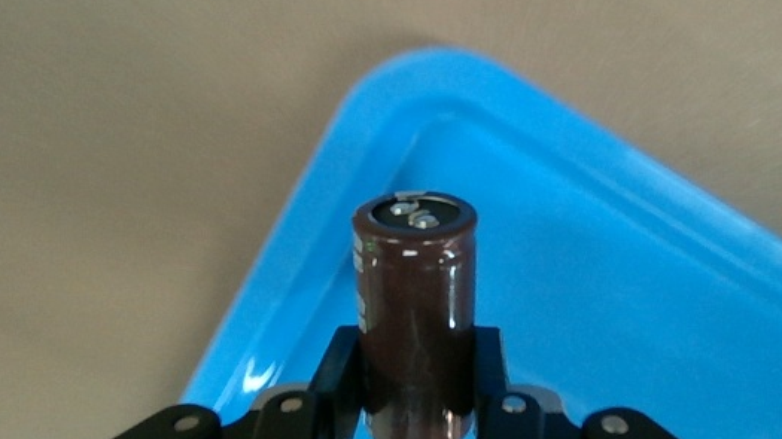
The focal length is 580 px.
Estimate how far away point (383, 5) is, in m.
0.20
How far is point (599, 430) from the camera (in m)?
0.11
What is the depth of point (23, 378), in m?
0.26
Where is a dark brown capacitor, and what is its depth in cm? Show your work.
Pixel: (413, 256)
Edges: (359, 324), (472, 324)
Apparent size = 472 - 359 = 113 px
Physical size ~ 2.7 cm
Distance = focal length * physical size / apparent size = 580 * 2.7 / 113 = 13.9 cm
